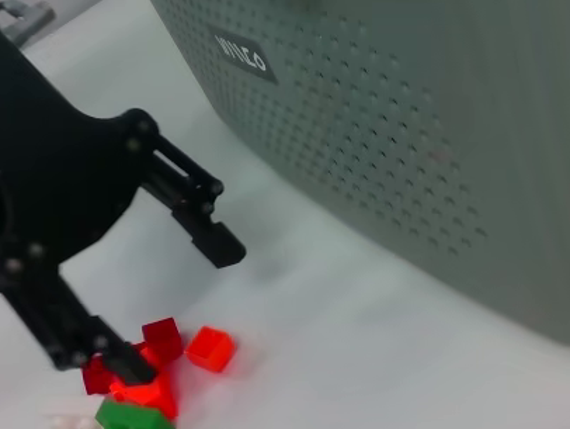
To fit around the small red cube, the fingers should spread 2.0 centimeters.
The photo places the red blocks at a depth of 36.9 centimeters.
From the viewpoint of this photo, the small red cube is 37.3 centimeters away.
